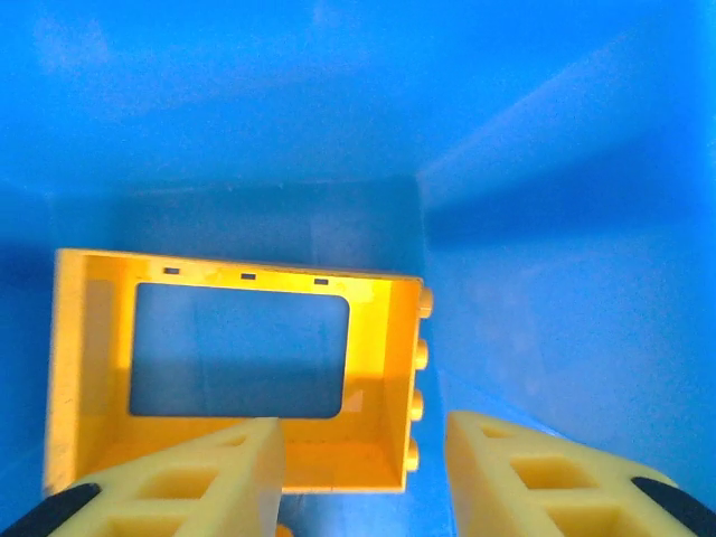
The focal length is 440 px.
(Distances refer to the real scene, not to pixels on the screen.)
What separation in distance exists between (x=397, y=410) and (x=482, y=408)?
26 millimetres

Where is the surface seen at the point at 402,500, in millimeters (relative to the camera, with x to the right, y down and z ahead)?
(16, 85, 159)

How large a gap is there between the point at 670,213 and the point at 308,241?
0.107 m

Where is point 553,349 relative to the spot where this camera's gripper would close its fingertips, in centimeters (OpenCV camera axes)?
(4.2, -1.8, 0.3)

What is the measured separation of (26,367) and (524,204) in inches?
5.59

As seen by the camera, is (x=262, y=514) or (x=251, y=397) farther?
(x=251, y=397)

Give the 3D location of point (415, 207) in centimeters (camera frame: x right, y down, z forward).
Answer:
(2.0, -2.2, 15.3)

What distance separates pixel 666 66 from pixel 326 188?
105mm

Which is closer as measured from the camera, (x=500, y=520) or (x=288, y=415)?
(x=500, y=520)

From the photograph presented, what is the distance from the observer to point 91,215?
13.8cm

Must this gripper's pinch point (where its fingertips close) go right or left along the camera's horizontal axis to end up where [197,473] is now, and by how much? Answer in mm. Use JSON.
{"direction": "left", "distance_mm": 28}

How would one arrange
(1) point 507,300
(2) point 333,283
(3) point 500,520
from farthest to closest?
1. (2) point 333,283
2. (1) point 507,300
3. (3) point 500,520

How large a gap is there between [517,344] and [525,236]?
28 mm

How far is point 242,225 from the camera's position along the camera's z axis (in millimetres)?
146

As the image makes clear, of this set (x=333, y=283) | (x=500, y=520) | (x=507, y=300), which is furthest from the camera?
(x=333, y=283)

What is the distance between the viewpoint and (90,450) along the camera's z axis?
11.9 cm

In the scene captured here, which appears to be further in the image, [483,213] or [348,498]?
[348,498]

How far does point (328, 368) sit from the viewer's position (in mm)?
153

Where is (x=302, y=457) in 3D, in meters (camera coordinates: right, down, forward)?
(-0.018, 0.060, 0.139)

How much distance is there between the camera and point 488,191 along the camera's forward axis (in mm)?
113

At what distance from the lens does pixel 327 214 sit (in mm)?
152

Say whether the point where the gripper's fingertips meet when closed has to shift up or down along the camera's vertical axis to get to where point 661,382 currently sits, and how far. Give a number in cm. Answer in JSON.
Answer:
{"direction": "up", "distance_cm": 1.7}

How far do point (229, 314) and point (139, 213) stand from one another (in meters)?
0.044

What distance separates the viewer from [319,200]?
151mm

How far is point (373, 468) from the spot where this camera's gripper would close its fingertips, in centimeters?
5.0

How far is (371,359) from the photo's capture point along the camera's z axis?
151 millimetres

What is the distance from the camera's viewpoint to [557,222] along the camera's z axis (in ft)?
0.292
